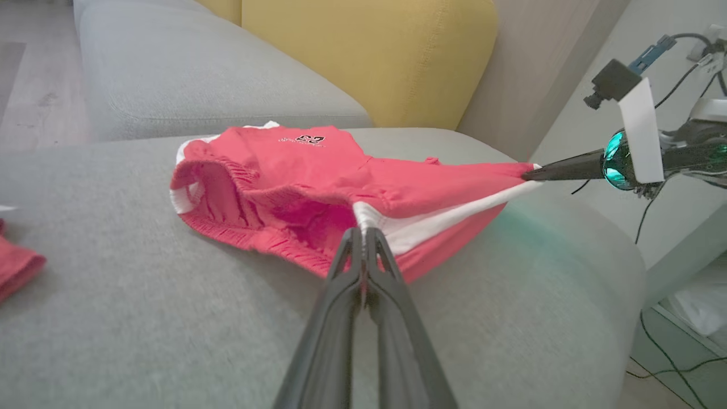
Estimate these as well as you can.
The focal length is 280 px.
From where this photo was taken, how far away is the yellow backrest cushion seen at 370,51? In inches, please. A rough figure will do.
The yellow backrest cushion seen at 370,51 sits about 29 in away.
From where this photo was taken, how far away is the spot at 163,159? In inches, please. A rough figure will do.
The spot at 163,159 sits about 11 in away.
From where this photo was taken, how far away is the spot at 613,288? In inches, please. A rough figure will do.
The spot at 613,288 sits about 13 in away.
